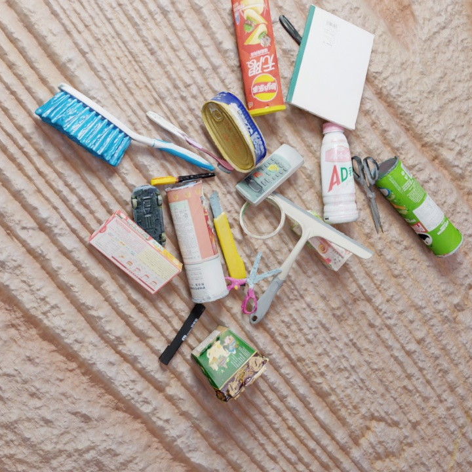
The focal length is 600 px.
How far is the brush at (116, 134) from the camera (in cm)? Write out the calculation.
Opposite edges: (58, 86), (214, 169)
True size across the line of sight ≈ 30.9 cm
Size in pixels = sqrt((214 - 58)^2 + (169 - 86)^2) = 177 px
Distance = focal length * true size / size in pixels = 600 * 30.9 / 177 = 104.7 cm
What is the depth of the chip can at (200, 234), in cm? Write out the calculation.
Opposite edges: (183, 184), (212, 301)
True size across the line of sight ≈ 22.1 cm
Size in pixels = sqrt((212 - 183)^2 + (301 - 184)^2) = 121 px
Distance = focal length * true size / size in pixels = 600 * 22.1 / 121 = 109.6 cm
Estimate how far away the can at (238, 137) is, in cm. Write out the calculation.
Opposite edges: (212, 97), (255, 167)
True size across the line of sight ≈ 14.8 cm
Size in pixels = sqrt((255 - 212)^2 + (167 - 97)^2) = 82 px
Distance = focal length * true size / size in pixels = 600 * 14.8 / 82 = 108.3 cm
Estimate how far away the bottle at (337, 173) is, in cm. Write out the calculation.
Opposite edges: (333, 123), (339, 224)
True size across the line of sight ≈ 19.8 cm
Size in pixels = sqrt((339 - 333)^2 + (224 - 123)^2) = 101 px
Distance = focal length * true size / size in pixels = 600 * 19.8 / 101 = 117.6 cm
